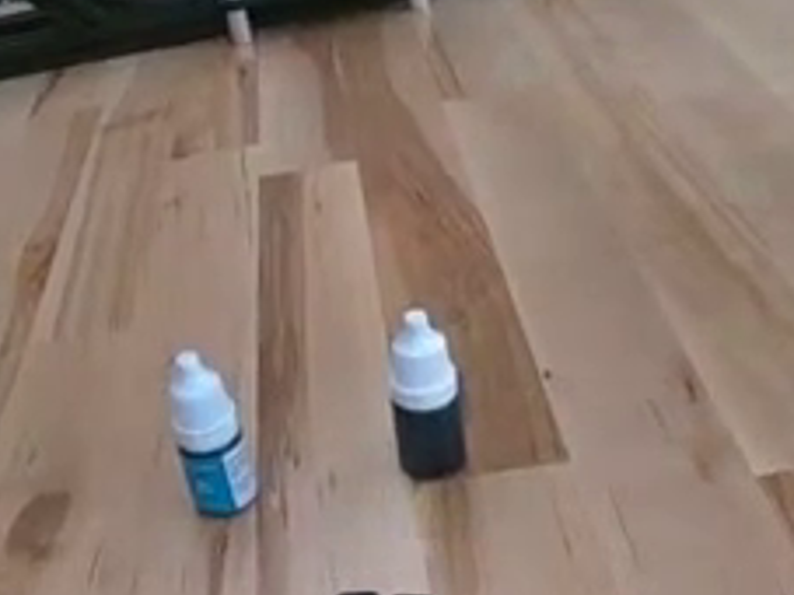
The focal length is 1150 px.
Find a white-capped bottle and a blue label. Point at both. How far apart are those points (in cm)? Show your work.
White-capped bottle: at (421, 369), depth: about 30.3 cm
Blue label: at (218, 474), depth: about 31.8 cm
Gap across the image: about 6.1 cm
Depth gap = 31.8 - 30.3 = 1.5 cm
Total distance = sqrt(gap across the image^2 + depth gap^2) = sqrt(6.1^2 + 1.5^2) = 6.3 cm
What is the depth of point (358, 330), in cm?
39.1
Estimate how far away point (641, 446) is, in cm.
31.5
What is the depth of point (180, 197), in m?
0.512
